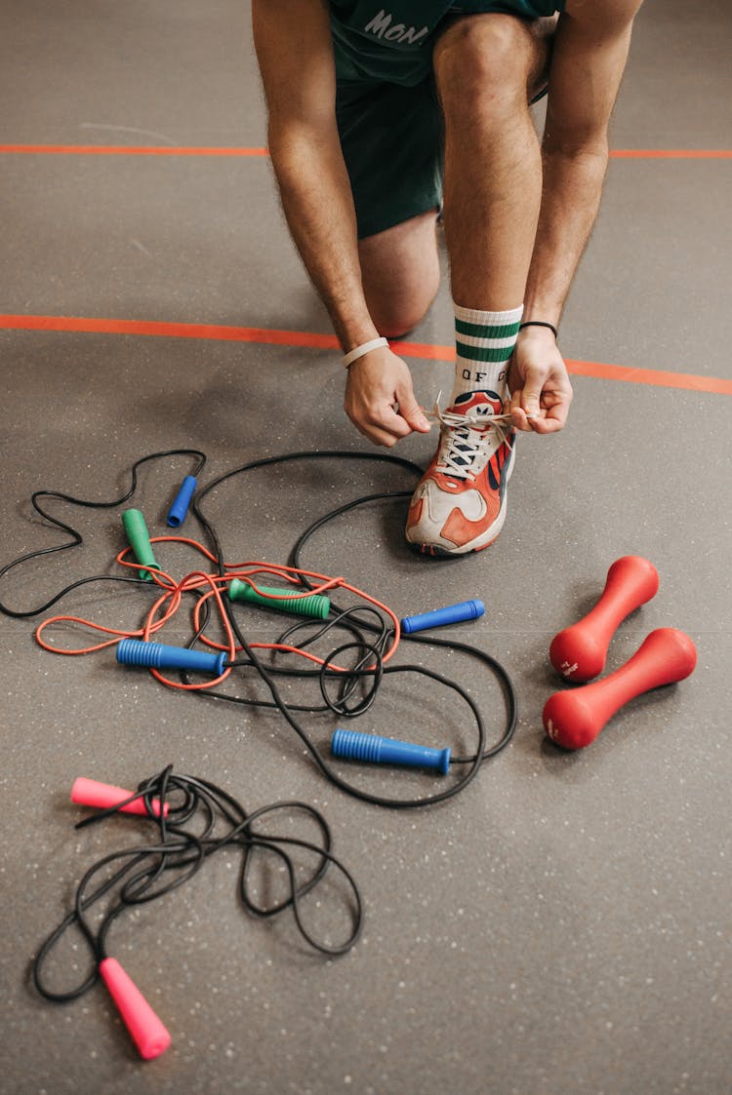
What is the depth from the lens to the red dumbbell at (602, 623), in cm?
98.7
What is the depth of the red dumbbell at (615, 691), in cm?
91.8
